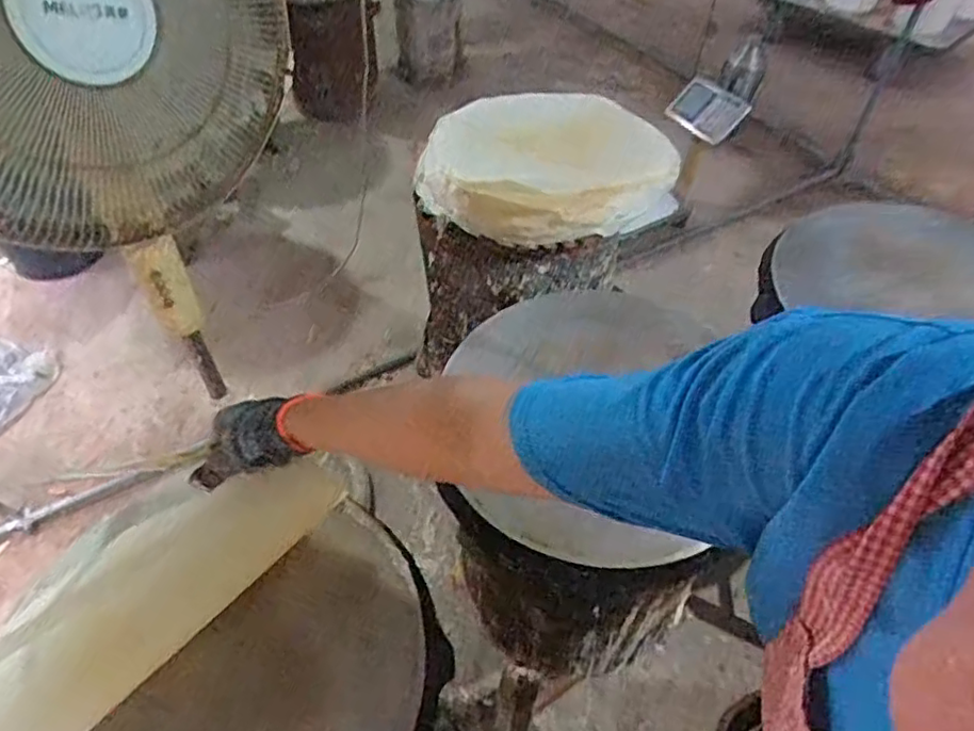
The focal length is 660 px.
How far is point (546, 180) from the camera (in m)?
0.97
